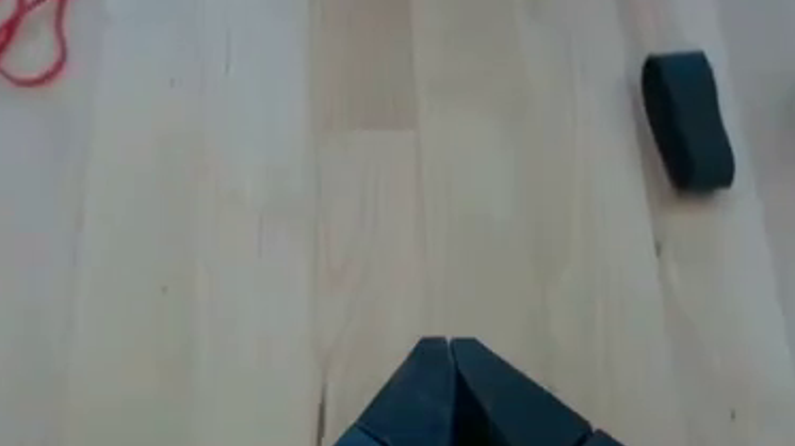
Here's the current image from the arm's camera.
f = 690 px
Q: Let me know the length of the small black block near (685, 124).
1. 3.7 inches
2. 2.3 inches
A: 2
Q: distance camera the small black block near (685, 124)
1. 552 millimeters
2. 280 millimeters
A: 2
